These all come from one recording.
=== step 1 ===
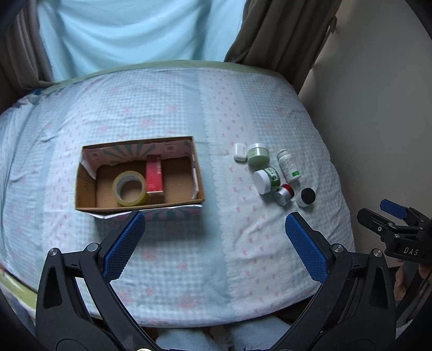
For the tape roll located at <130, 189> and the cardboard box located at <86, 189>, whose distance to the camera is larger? The tape roll.
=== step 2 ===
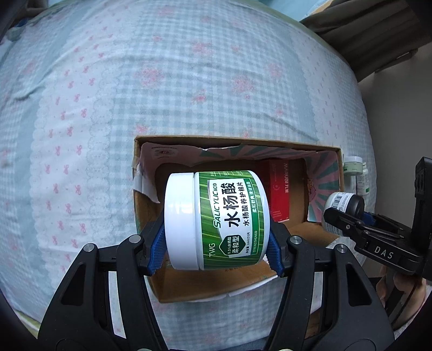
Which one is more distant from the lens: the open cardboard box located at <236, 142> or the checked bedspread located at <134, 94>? The checked bedspread.
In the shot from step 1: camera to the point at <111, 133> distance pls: About 48.4 centimetres.
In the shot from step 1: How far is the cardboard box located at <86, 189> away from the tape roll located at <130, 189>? About 13.1 centimetres.
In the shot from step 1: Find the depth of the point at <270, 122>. About 61.2 centimetres.
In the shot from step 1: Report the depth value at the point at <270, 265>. About 38.2 centimetres.
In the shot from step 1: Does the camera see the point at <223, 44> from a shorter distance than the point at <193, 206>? No.
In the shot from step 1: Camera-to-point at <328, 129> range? About 75.0 centimetres.
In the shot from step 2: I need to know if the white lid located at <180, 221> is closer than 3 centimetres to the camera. No.
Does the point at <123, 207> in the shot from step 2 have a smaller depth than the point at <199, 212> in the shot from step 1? Yes.
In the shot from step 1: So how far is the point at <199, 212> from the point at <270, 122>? About 42.9 centimetres.
